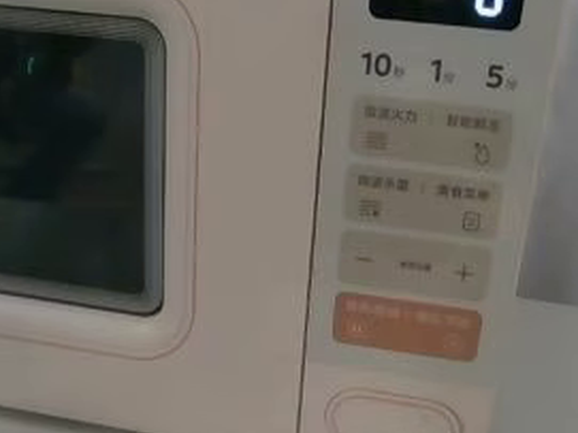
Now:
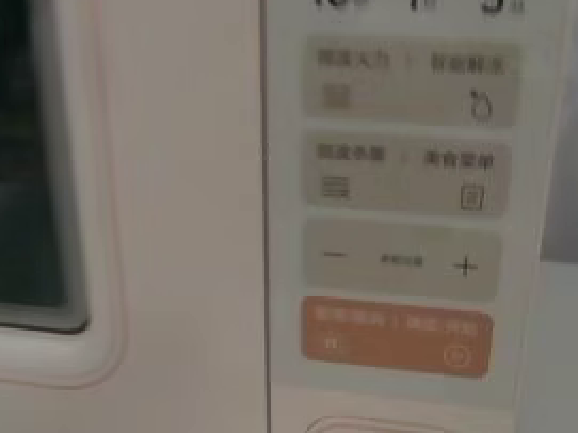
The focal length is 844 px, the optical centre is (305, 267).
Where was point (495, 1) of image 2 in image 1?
[496, 79]
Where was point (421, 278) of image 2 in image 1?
[429, 281]
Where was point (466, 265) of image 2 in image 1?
[464, 272]
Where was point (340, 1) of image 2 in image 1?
[384, 72]
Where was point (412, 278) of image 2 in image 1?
[422, 281]
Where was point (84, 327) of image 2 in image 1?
[157, 310]
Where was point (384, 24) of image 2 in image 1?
[415, 91]
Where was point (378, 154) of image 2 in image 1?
[403, 185]
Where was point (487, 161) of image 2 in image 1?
[484, 195]
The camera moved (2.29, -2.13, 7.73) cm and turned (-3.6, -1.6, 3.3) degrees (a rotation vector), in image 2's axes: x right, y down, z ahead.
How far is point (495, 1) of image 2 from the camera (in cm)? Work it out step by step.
Same point in image 1: (496, 79)
Lens distortion: small
Corrected for the turn = (496, 79) rotated by (3.6, 1.6, -3.3) degrees = (511, 9)
Disparity in x = 511 - 495 = 16 px
Pixels from centre = 511 - 305 = 206 px
Depth = (focal length * move right - pixels from centre * move ahead) / disparity = (844 * 2.29 - 206 * 7.73) / 16 = (1932.76 - 1592.38) / 16 = 340.38 / 16 = 21.3 cm
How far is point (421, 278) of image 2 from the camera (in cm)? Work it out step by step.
Same point in image 1: (429, 281)
Lens distortion: small
Corrected for the turn = (429, 281) rotated by (3.6, 1.6, -3.3) degrees = (452, 220)
Disparity in y = 220 - 278 = -58 px
Pixels from centre = 220 - 267 = -47 px
Depth = (focal length * move down - pixels from centre * move ahead) / disparity = (844 * (-2.13) - (-47) * 7.73) / (-58) = (-1797.72 - (-363.31)) / (-58) = -1434.41 / (-58) = 24.7 cm
